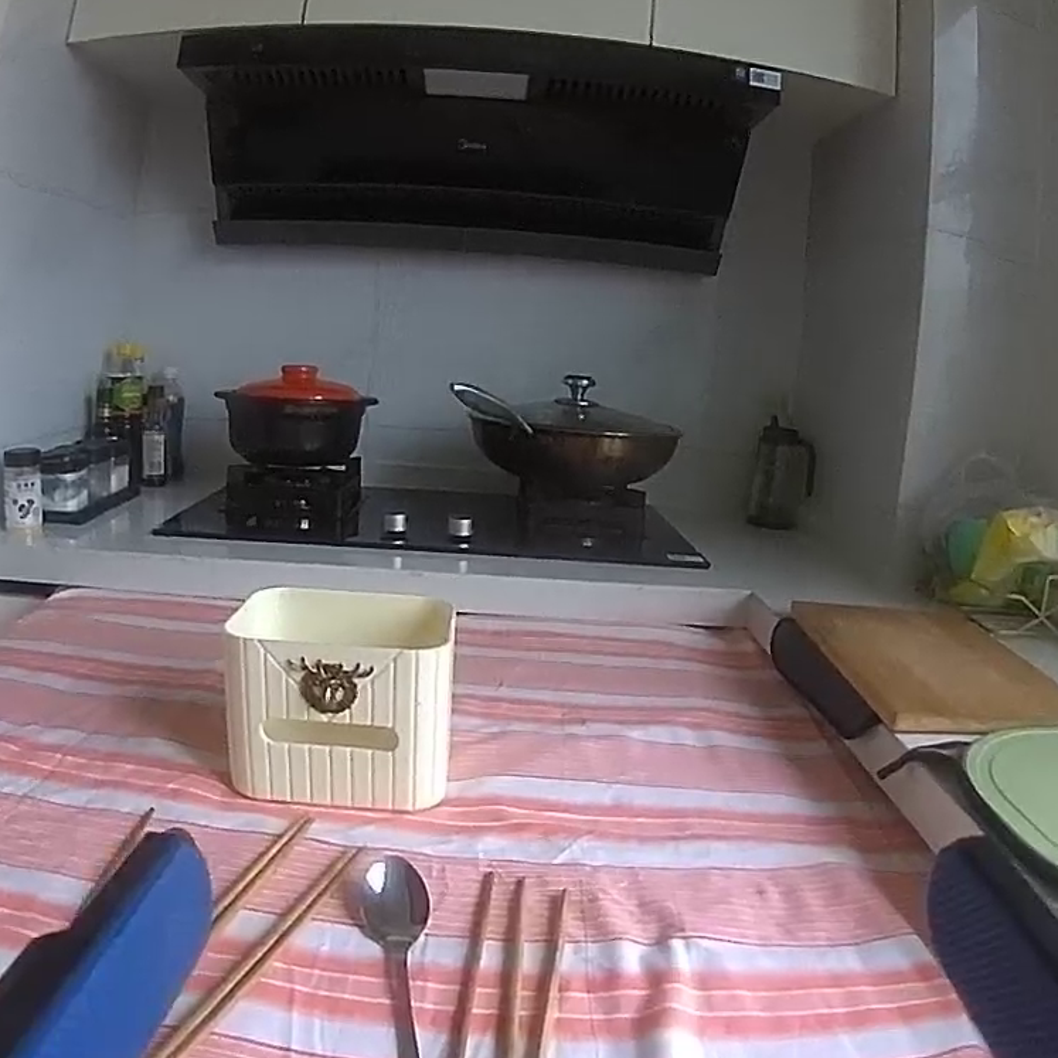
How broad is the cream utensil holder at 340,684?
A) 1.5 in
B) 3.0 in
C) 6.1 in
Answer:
C
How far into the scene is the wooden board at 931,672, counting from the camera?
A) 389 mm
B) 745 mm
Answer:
B
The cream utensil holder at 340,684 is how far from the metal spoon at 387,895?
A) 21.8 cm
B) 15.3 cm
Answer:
B
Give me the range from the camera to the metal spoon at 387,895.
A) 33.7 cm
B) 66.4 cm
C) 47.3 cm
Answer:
C
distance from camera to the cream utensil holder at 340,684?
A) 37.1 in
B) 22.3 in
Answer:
B
